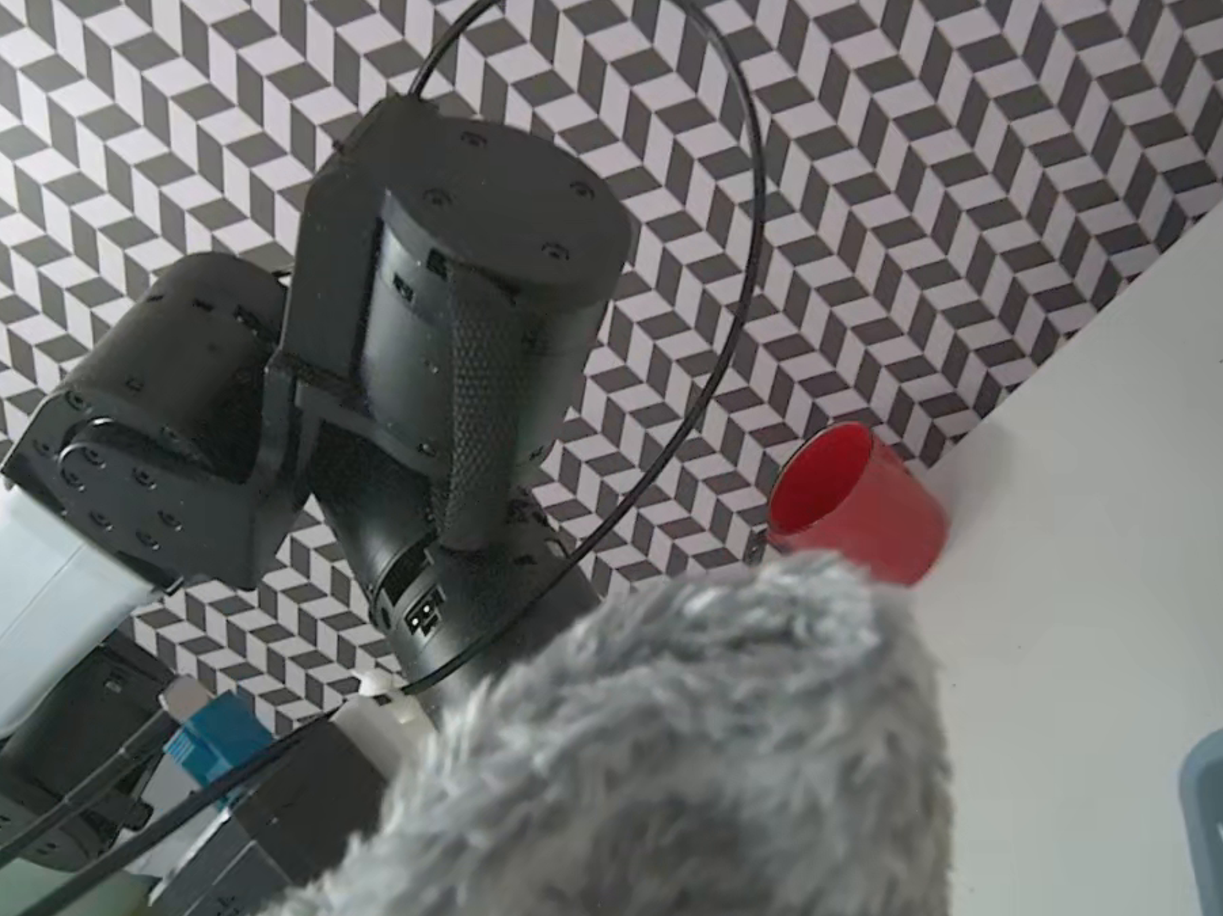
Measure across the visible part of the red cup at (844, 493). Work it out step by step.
True size ≈ 11.2 cm
Opposite edges: (781, 474), (948, 524)
Size in pixels = √((948 - 781)² + (524 - 474)²) = 174 px
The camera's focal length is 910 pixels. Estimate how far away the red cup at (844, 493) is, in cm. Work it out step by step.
Depth = focal length × true size / size in pixels = 910 × 11.2 / 174 = 58.6 cm
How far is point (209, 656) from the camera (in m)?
0.755
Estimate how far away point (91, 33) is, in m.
0.530
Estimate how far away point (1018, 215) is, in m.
0.586
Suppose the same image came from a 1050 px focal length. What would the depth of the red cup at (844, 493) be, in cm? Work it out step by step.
Depth = focal length × true size / size in pixels = 1050 × 11.2 / 174 = 67.6 cm
